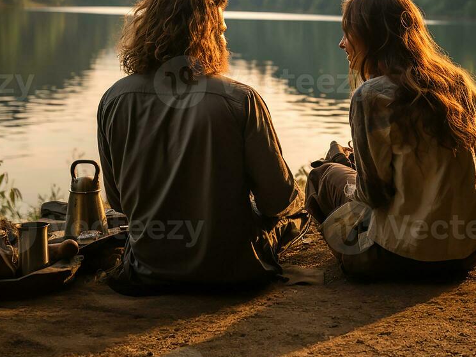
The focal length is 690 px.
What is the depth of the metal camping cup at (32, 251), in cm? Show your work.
Edge pixels: (33, 221), (33, 272)
Real size ~ 24.3 cm
Size in the image = 272 - 221 = 51 px
Distance = focal length * real size / size in the image = 690 * 24.3 / 51 = 328.8 cm
